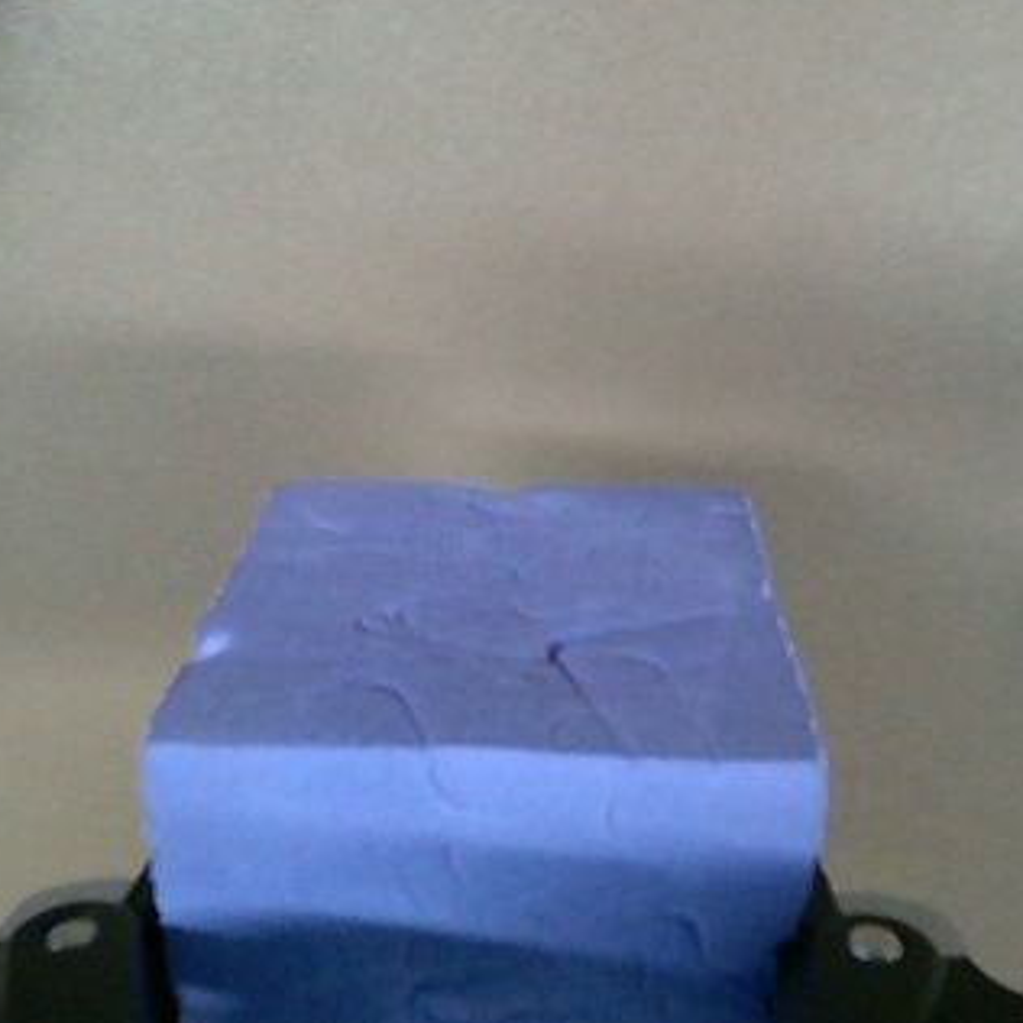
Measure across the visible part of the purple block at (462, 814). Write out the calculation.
True size ~ 6.0 cm
Edge pixels: (147, 814), (823, 814)
Size in the image = 823 - 147 = 676 px
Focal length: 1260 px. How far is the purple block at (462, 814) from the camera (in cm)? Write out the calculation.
Distance from the camera = focal length * true size / size in the image = 1260 * 6.0 / 676 = 11.2 cm
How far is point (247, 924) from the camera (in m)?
0.11
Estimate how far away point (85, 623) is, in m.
0.25
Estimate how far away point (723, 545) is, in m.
0.15
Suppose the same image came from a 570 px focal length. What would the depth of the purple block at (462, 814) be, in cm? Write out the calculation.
Distance from the camera = focal length * true size / size in the image = 570 * 6.0 / 676 = 5.1 cm
